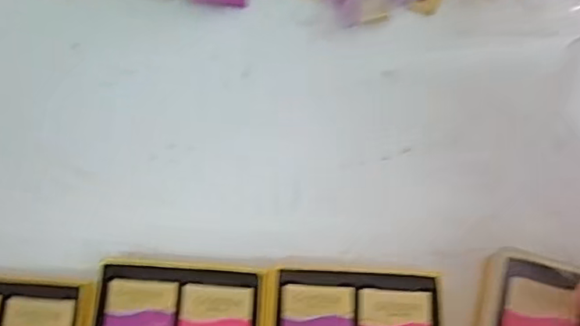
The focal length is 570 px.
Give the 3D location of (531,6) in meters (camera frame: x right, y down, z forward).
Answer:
(0.163, -0.105, 0.403)

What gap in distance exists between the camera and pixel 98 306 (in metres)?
0.310

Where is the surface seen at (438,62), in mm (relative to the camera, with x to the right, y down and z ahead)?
(100, -67, 397)

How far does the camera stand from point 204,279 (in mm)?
318

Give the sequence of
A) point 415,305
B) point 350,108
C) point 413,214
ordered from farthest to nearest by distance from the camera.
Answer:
point 350,108, point 413,214, point 415,305

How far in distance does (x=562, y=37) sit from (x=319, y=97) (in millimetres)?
164

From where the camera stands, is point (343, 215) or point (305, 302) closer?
point (305, 302)

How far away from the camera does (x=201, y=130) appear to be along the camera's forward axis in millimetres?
387

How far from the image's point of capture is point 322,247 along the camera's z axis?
0.351 meters

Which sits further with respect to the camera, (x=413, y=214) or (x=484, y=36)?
(x=484, y=36)

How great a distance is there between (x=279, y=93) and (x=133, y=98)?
9.9 cm

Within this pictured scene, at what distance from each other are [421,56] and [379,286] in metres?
0.169

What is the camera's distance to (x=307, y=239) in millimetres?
355

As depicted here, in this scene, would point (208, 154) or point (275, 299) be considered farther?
point (208, 154)

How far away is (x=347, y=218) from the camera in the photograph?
36.2cm

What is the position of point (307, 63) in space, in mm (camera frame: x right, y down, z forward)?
(12, -68, 404)

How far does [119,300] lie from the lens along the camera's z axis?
0.312m

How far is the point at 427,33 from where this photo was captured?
1.332 feet

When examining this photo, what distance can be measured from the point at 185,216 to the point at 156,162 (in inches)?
1.69

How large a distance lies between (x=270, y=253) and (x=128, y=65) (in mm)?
163

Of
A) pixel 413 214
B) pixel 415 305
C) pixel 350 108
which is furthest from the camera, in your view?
pixel 350 108

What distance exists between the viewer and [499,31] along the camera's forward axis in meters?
0.400

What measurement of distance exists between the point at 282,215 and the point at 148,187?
0.090 meters
